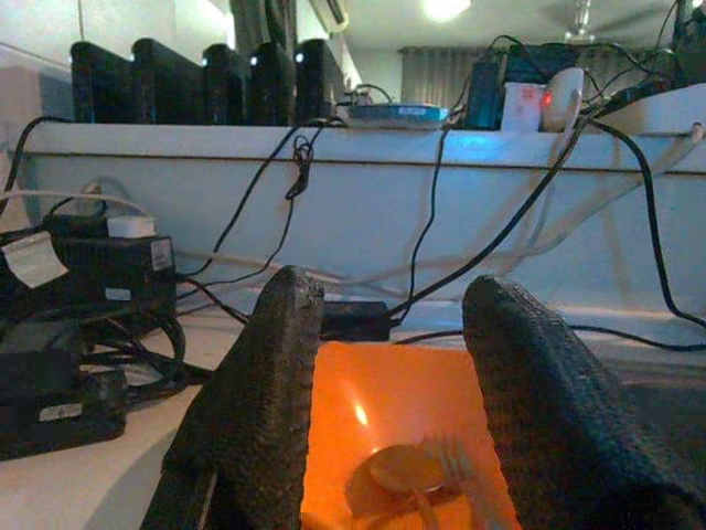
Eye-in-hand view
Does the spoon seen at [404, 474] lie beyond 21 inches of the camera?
No.
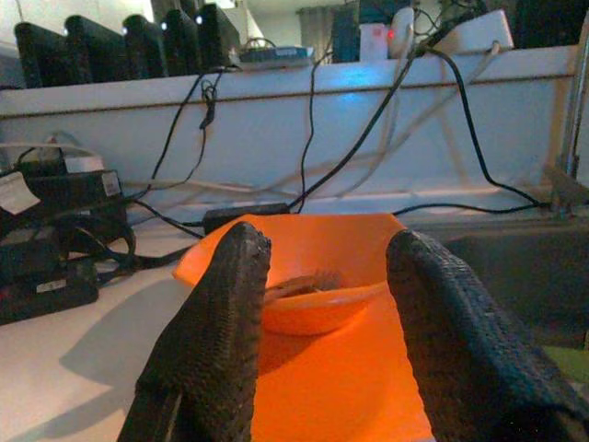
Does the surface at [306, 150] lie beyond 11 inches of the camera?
Yes.
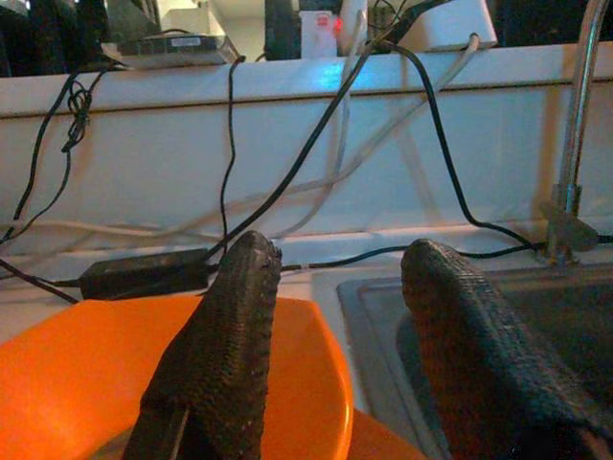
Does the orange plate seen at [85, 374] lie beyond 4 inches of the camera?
Yes.
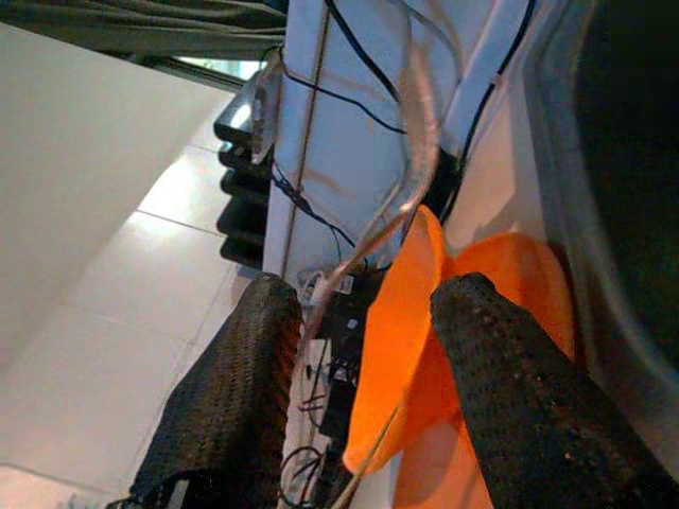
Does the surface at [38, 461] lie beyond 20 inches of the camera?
Yes.
